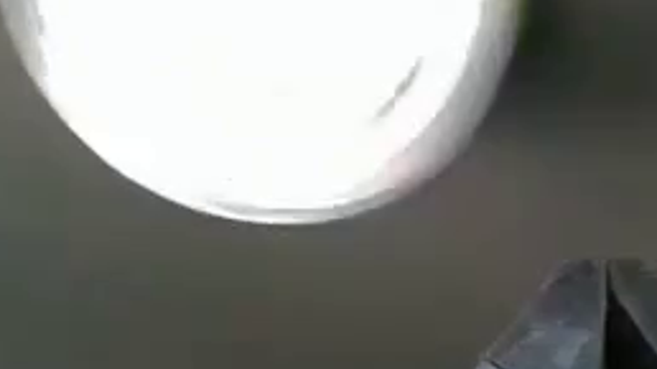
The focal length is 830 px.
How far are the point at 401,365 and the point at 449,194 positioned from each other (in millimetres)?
46

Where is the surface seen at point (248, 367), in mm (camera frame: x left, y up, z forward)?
(18, -45, 214)

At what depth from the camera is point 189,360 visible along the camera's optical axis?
0.219 m

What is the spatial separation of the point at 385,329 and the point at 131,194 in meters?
0.067

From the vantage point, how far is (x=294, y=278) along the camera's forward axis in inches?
7.96

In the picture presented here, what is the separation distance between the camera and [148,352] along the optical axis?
0.729 feet

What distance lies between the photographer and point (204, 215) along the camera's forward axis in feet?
0.668

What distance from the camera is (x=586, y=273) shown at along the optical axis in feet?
0.307

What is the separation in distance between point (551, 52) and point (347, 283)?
0.072 m

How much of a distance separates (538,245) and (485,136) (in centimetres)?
2.7

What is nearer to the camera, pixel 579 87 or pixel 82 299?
pixel 579 87

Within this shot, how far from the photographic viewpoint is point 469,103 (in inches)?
6.78

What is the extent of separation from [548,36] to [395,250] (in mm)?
60

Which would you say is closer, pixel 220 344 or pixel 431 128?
pixel 431 128

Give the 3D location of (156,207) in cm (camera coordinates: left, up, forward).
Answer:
(3.8, -0.5, 20.7)

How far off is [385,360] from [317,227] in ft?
0.119

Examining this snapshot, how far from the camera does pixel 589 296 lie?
8.7 centimetres

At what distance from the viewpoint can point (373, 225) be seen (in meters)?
0.190

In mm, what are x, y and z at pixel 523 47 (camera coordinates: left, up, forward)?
(-40, 28, 166)

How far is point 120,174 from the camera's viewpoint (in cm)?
20.7
